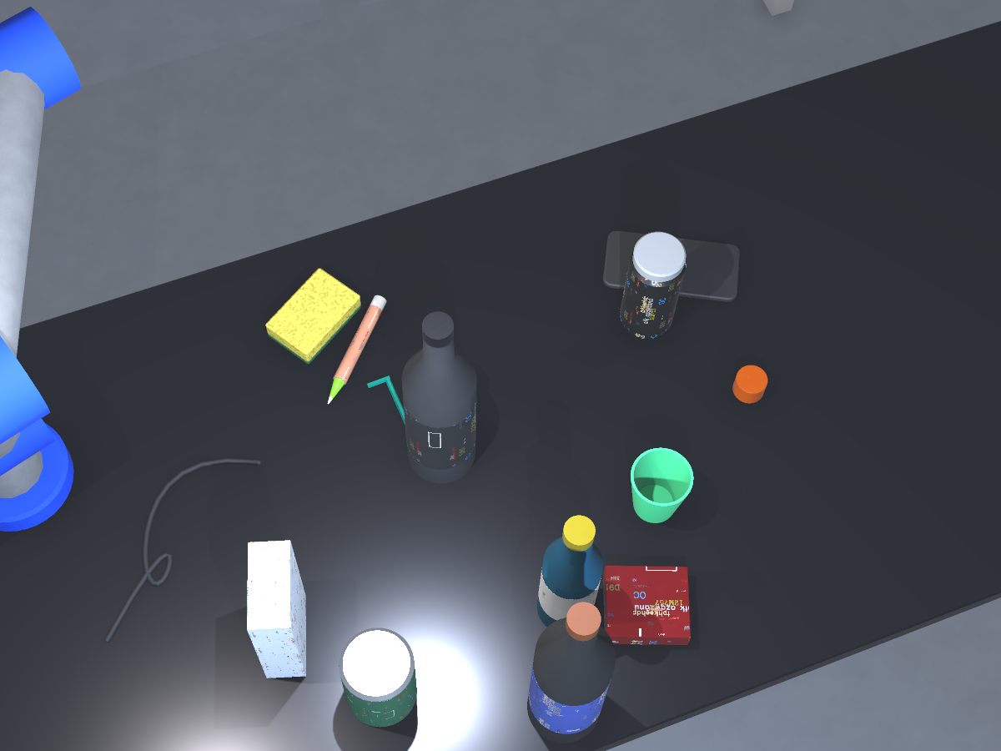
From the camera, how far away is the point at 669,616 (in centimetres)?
165.8

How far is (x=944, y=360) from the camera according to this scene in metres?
1.831

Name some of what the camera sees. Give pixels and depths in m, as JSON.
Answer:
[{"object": "sponge", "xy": [314, 315], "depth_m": 1.807}, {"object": "cup", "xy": [660, 483], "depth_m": 1.745}]

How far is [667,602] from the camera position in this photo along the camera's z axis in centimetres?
166.5

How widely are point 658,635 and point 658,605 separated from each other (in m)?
0.033

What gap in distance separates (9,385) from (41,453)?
0.382 m

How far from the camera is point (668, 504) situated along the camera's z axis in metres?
1.662

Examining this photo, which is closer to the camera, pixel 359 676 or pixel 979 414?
pixel 359 676

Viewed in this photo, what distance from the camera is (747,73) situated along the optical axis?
2835 mm

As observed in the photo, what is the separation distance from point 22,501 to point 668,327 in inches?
29.24

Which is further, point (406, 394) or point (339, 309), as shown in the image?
point (339, 309)

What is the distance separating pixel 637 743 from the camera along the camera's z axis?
230.0 centimetres

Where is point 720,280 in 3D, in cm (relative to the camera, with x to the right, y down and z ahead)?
(25.9, -11.1, 186.1)

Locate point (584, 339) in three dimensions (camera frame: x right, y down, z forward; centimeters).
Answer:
(9.7, -4.2, 183.2)

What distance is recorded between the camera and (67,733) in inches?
63.72

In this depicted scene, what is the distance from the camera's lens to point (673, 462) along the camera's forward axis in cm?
170.1

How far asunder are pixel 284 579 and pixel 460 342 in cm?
42.0

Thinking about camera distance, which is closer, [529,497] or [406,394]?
[406,394]
